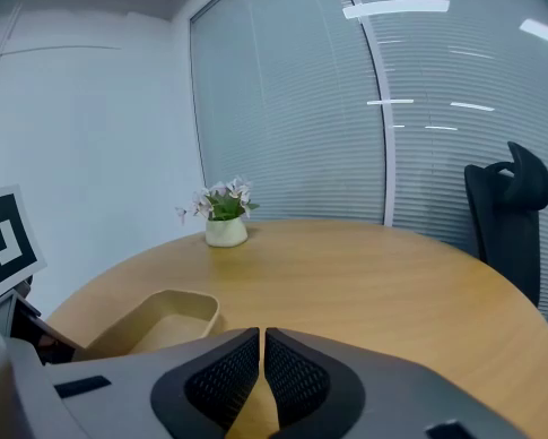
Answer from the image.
### At which pixel can you see any container, and how far away, in cm?
(151, 318), 17.0 centimetres

